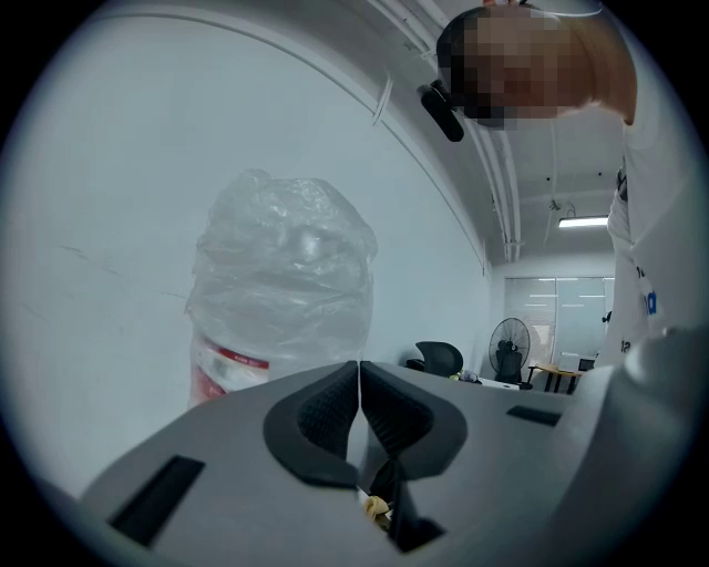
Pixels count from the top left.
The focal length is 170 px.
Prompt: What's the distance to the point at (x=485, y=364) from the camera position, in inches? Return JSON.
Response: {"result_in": 104}

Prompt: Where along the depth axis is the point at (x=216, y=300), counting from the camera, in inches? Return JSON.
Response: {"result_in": 5}

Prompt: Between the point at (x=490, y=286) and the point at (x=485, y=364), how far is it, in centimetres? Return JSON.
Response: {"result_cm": 164}

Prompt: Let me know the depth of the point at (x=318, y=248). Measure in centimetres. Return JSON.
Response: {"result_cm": 15}

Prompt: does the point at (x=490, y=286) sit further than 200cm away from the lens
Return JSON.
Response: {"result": true}

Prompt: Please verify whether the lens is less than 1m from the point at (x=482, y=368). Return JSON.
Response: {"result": false}

